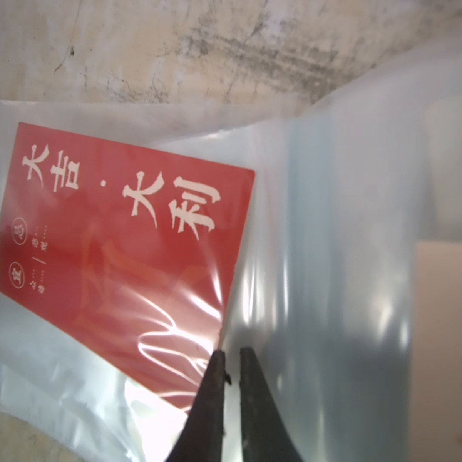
In the plane normal to the approach direction, the tool must move to align with the red card at (121,220) by 0.050 m left and 0.037 m up.
The camera sees the red card at (121,220) at a depth of 0.115 m.
